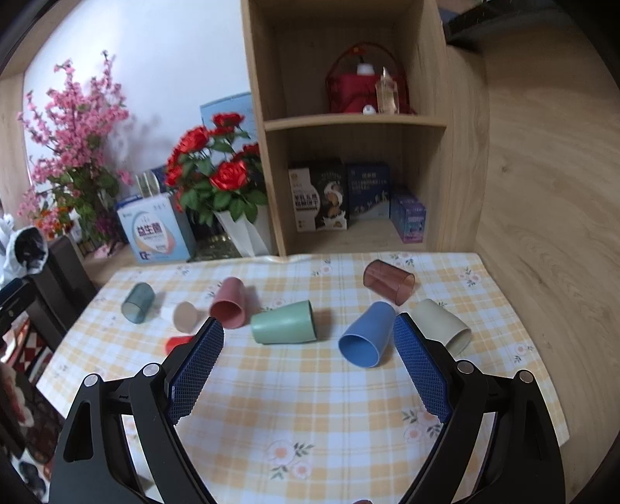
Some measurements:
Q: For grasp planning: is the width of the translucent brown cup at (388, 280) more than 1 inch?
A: Yep
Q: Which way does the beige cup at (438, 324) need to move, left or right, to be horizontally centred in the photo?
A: left
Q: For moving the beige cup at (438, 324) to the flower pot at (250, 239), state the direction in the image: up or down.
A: up
